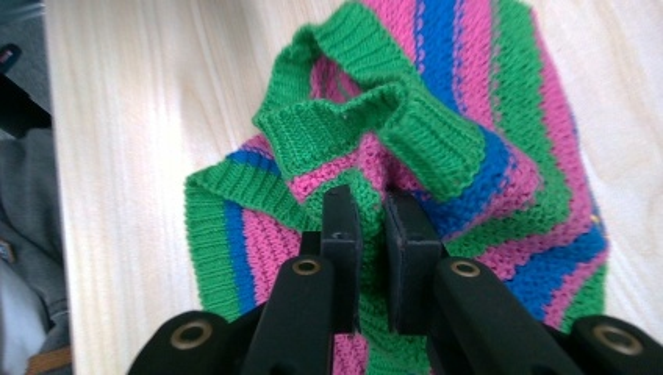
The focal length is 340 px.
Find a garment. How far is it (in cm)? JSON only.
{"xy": [415, 105], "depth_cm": 7.7}
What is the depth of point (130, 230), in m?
0.153
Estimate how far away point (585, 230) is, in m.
0.090
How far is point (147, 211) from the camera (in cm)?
15.5
